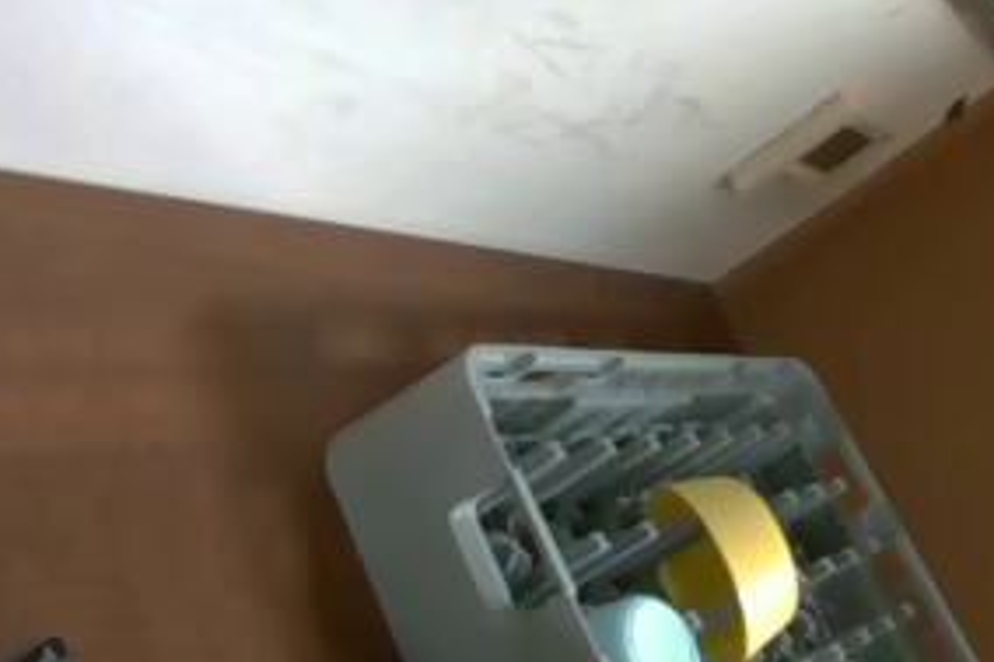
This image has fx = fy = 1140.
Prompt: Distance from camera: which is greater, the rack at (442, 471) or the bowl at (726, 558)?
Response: bowl

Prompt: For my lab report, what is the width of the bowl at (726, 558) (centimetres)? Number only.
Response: 7.9

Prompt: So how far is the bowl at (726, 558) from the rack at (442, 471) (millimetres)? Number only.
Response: 185

